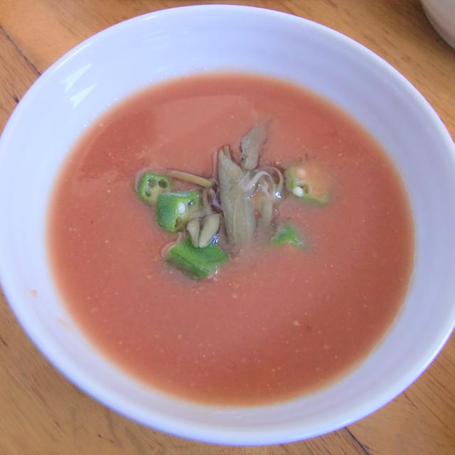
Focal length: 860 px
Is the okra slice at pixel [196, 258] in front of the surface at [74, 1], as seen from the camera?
Yes.

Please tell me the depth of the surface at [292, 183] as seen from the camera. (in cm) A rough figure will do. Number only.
31

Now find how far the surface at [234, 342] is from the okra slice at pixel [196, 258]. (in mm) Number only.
32

